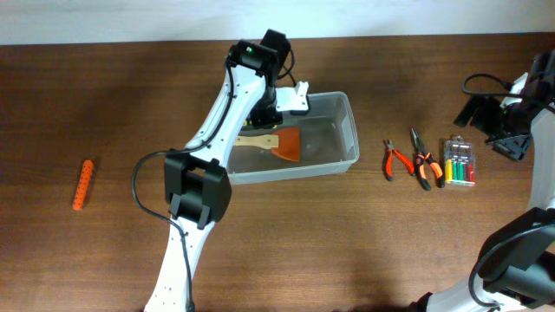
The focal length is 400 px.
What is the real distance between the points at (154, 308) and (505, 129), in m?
0.673
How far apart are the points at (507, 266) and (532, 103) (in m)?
0.252
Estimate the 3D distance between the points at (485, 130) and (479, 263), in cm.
29.2
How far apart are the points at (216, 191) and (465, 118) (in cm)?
49.0
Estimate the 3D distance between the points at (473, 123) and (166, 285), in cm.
61.0
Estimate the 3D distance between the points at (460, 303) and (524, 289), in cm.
12.6
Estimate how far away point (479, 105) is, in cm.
74.5
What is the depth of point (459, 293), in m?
0.600
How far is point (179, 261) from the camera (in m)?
0.645
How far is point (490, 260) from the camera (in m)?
0.499
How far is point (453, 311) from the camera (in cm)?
60.4
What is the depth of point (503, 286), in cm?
48.9
